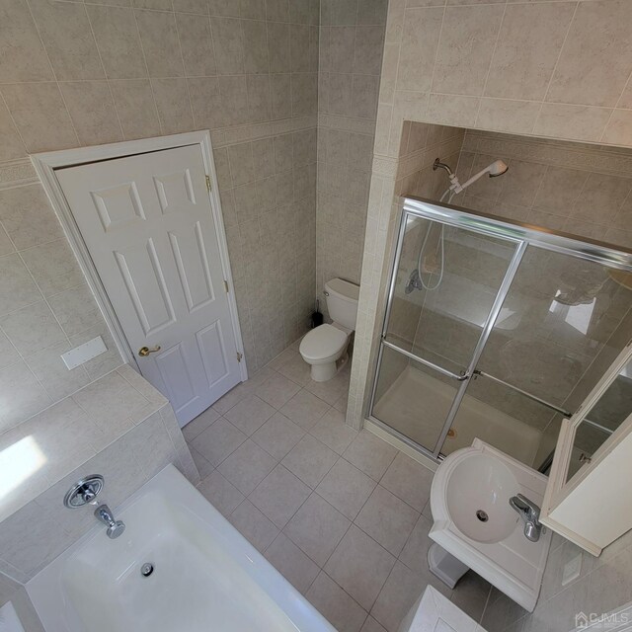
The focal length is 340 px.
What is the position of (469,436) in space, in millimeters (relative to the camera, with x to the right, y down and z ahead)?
(1087, 857, 2428)

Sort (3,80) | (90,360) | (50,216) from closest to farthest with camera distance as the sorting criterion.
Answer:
(3,80), (50,216), (90,360)

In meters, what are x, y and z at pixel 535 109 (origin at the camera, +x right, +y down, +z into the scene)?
(0.75, -0.70, 1.17)

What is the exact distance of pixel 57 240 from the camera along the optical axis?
1491mm

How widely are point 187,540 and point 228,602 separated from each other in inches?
15.2

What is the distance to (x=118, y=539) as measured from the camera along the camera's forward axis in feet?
5.94

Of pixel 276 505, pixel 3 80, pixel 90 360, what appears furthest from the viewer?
pixel 276 505

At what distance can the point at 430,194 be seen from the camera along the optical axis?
200cm

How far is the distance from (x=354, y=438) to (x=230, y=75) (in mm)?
2428

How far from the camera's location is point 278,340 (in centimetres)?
315

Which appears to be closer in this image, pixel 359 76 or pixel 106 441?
pixel 106 441

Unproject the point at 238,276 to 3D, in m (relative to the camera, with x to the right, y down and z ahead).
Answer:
(-0.55, -0.28, 2.44)

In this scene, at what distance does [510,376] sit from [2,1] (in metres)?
2.87

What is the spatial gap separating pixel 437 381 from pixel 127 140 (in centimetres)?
236

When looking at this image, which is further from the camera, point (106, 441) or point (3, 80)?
point (106, 441)

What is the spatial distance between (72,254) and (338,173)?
183cm

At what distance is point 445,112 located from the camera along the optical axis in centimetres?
133

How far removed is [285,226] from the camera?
2639 mm

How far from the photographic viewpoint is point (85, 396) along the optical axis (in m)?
1.79

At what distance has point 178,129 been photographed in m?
1.72

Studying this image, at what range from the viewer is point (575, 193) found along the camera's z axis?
6.40ft

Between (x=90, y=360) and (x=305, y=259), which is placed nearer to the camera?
(x=90, y=360)

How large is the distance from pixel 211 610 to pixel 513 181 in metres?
2.88
